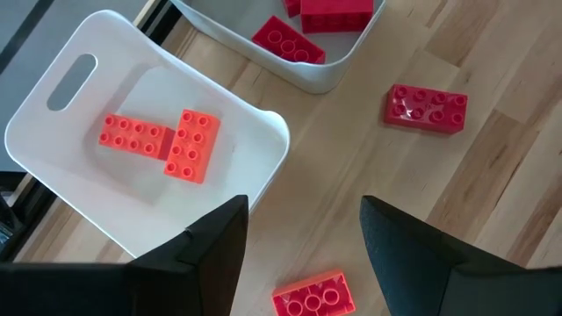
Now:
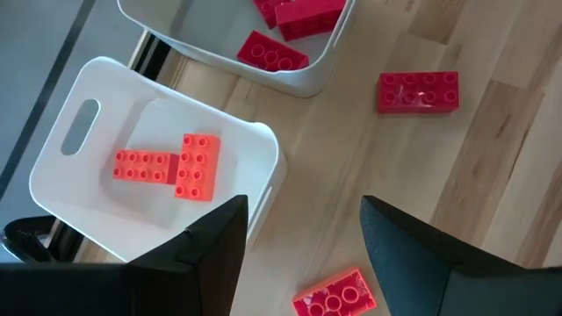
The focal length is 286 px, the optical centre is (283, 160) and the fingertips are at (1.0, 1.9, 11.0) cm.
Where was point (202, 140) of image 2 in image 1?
[203, 119]
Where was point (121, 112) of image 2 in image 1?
[118, 74]
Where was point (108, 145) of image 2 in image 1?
[98, 106]
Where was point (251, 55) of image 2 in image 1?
[267, 40]
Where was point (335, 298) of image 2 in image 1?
[315, 298]
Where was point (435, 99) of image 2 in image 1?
[443, 119]
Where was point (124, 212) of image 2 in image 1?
[105, 181]
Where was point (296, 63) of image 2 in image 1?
[313, 57]
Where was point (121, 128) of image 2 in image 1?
[115, 91]
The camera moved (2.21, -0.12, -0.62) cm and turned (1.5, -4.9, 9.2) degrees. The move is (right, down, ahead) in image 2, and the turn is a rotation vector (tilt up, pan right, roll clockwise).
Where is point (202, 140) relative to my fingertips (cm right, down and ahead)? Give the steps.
Match in image 1: (203, 119)
Lens distortion: small
Corrected for the turn = (203, 119) rotated by (-1.5, 4.9, -9.2) degrees = (224, 138)
Disparity in x = 224 - 202 = 22 px
Pixels from centre = 224 - 283 = -59 px
Depth = (focal length * move right - pixels from centre * move ahead) / disparity = (286 * 2.21 - (-59) * (-0.62)) / 22 = (632.06 - 36.58) / 22 = 595.48 / 22 = 27.1 cm
Right of the camera = (x - centre x) * depth / focal length = (202 - 283) * 27.1 / 286 = -7.7 cm
Down from the camera = (y - centre y) * depth / focal length = (140 - 160) * 27.1 / 286 = -1.9 cm
Offset = (right, down, depth) - fingertips = (-7.7, -1.9, 27.1) - (1.0, 1.9, 11.0) = (-8.7, -3.8, 16.1) cm
Between the fingers? no
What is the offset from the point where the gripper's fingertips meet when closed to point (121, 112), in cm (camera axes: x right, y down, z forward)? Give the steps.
Match in image 1: (118, 74)
Lens distortion: small
Corrected for the turn = (118, 74) rotated by (-1.5, 4.9, -9.2) degrees = (140, 110)
Disparity in x = 140 - 121 = 19 px
Pixels from centre = 140 - 283 = -143 px
Depth = (focal length * move right - pixels from centre * move ahead) / disparity = (286 * 2.21 - (-143) * (-0.62)) / 19 = (632.06 - 88.66) / 19 = 543.4 / 19 = 28.6 cm
Right of the camera = (x - centre x) * depth / focal length = (121 - 283) * 28.6 / 286 = -16.2 cm
Down from the camera = (y - centre y) * depth / focal length = (112 - 160) * 28.6 / 286 = -4.8 cm
Offset = (right, down, depth) - fingertips = (-16.2, -4.8, 28.6) - (1.0, 1.9, 11.0) = (-17.2, -6.7, 17.6) cm
Between the fingers? no
